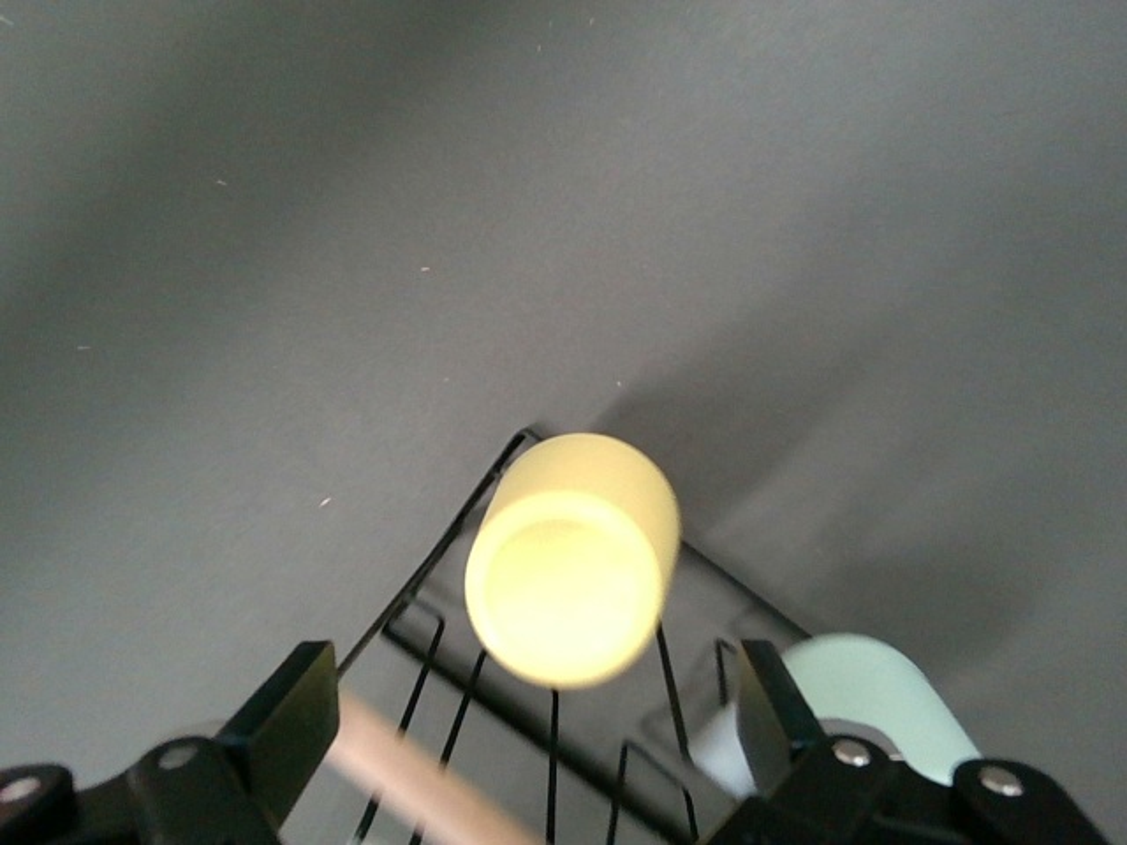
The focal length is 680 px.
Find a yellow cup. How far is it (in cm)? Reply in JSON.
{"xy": [573, 558], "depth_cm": 19.0}
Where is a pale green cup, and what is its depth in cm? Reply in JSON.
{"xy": [865, 719], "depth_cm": 22.8}
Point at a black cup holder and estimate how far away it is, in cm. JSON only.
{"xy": [529, 706], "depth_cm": 36.0}
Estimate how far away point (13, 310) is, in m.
0.352
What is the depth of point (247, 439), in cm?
35.2
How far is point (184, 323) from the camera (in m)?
0.347
